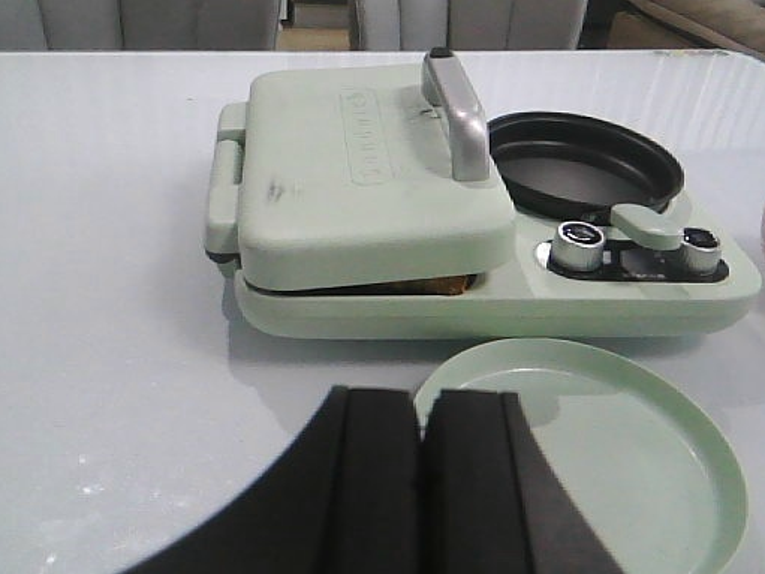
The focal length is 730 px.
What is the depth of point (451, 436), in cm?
10.1
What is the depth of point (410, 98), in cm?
54.0
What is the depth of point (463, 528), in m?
0.081
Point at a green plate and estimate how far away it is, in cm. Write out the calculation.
Pixel: (622, 459)
Edges: (474, 347), (734, 552)
Size in the image = √((734 - 474)² + (552 - 347)²) = 331 px
Actual size ≈ 17.5 cm
Depth = focal length · actual size / size in the image = 730 · 17.5 / 331 = 38.6 cm
